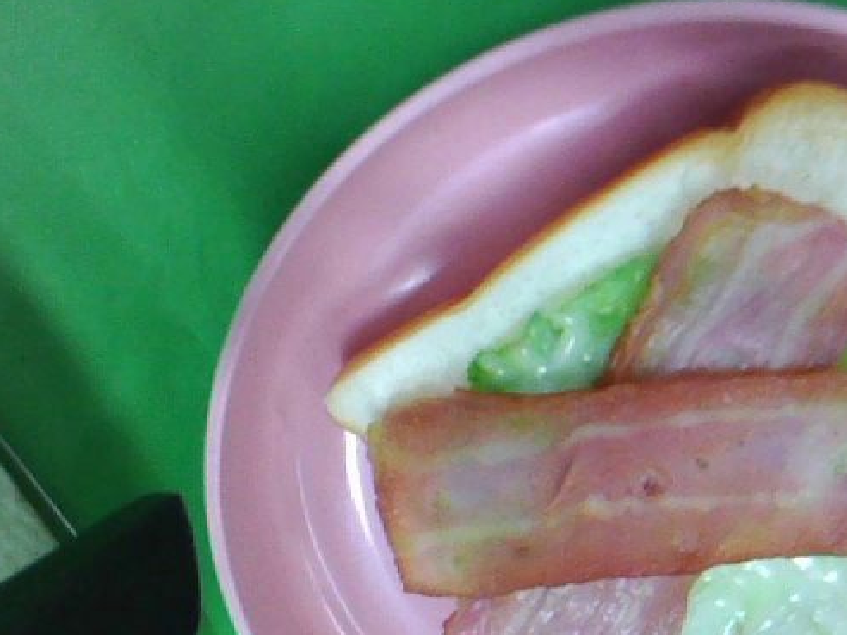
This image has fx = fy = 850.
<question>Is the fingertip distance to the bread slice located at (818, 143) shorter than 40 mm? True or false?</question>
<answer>false</answer>
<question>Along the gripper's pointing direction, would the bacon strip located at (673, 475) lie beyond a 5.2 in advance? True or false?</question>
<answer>false</answer>
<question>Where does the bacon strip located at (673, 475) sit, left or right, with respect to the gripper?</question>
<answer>right</answer>
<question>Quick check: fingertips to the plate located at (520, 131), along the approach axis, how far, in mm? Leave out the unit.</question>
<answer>79</answer>
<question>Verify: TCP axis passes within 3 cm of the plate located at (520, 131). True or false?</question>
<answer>false</answer>
